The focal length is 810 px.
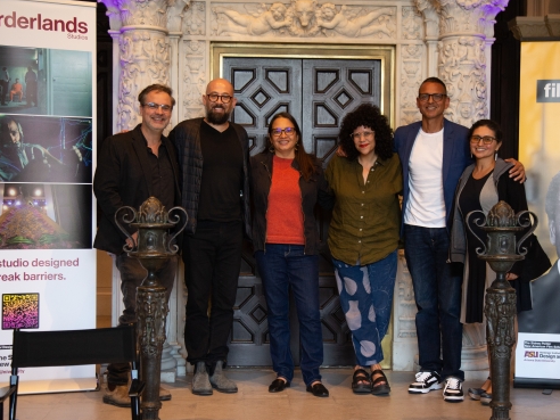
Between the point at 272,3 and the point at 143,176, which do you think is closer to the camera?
the point at 143,176

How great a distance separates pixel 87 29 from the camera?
16.8 ft

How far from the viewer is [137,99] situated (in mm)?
5415

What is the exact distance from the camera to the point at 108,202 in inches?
186

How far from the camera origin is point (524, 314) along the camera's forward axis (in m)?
5.14

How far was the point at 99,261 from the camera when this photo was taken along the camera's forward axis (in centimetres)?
827

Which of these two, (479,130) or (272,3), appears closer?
(479,130)

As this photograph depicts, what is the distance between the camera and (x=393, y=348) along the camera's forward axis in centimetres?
569

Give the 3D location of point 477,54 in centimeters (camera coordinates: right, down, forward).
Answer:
(135, -106, 548)

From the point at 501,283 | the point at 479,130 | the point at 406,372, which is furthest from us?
the point at 406,372

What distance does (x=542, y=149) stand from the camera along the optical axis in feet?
16.8

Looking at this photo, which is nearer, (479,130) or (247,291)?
(479,130)

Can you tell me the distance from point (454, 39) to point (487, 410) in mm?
2477

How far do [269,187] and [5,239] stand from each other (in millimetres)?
1642

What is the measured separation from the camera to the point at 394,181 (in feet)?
16.5

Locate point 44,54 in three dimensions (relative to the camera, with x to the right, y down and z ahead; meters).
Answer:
(-1.44, -0.96, 5.05)

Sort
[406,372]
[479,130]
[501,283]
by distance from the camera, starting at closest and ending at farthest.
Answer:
[501,283]
[479,130]
[406,372]

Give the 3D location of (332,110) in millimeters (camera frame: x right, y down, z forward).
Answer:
(375, -701, 5729)

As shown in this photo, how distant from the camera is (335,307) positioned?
19.0 ft

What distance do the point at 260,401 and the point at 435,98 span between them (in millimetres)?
2108

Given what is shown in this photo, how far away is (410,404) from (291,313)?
1322mm

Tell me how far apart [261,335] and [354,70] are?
2003 mm

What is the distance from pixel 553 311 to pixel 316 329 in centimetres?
152
